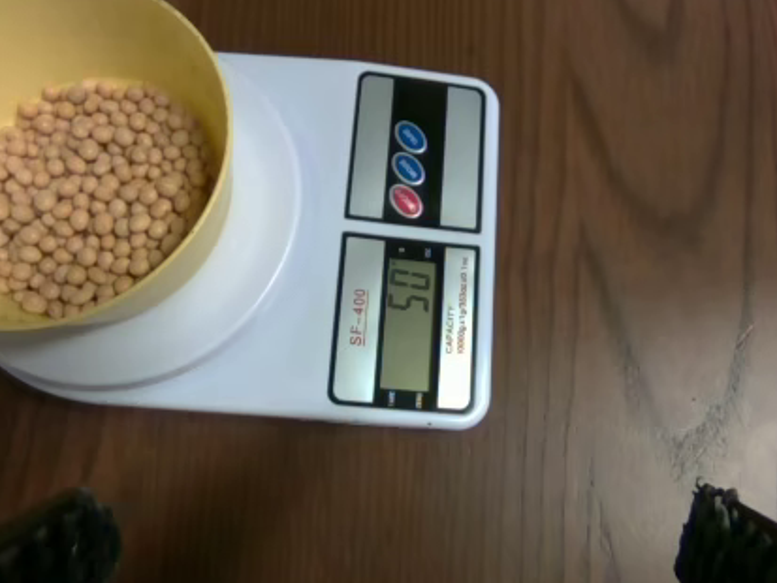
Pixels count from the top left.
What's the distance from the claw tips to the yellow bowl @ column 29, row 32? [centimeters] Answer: 21.7 centimeters from the fingertips.
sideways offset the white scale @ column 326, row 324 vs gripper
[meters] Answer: About 0.029 meters left.
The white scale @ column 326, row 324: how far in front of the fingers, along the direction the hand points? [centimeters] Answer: 13.8 centimeters more.
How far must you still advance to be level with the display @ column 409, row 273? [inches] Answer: Approximately 6.1 inches.
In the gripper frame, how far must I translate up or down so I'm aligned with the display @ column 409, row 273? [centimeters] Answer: The gripper should go 2.1 centimeters down.
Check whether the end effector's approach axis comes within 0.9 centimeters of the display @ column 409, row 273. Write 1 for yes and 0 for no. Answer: 0
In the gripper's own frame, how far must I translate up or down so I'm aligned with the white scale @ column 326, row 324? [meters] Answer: Move 0.035 meters down.
